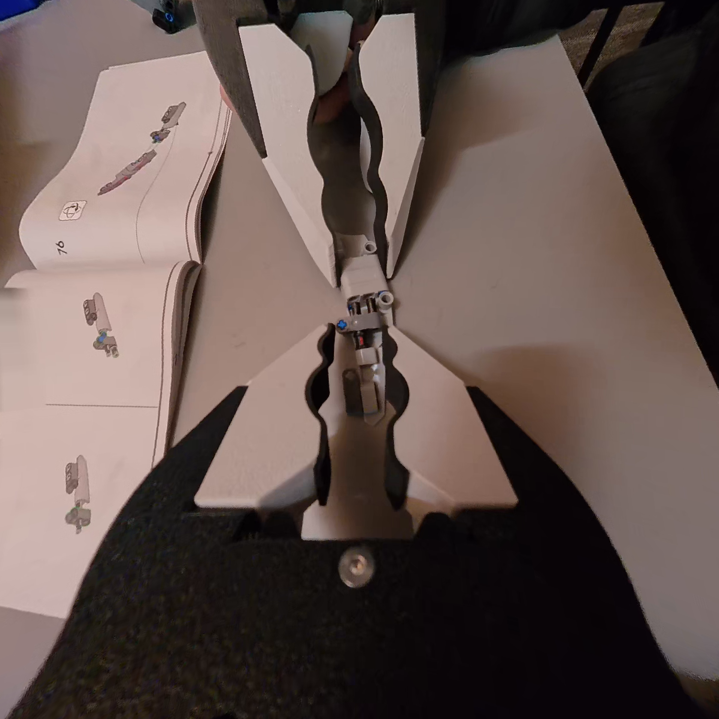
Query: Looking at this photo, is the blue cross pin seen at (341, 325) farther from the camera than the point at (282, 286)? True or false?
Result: False
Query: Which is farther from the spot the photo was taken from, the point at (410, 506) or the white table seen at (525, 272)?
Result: The white table seen at (525, 272)
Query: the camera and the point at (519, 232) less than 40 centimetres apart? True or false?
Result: True
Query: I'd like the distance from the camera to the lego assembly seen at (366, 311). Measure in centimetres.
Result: Around 15.7 centimetres
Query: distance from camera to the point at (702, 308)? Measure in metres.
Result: Around 0.142 metres
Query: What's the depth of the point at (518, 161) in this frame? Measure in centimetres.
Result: Around 17.5 centimetres
